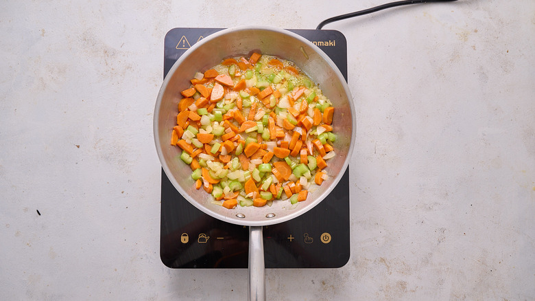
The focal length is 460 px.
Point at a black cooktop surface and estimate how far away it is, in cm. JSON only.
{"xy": [232, 238], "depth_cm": 68.0}
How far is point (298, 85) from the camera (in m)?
0.679
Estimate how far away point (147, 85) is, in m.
0.739
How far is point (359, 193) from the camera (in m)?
0.734
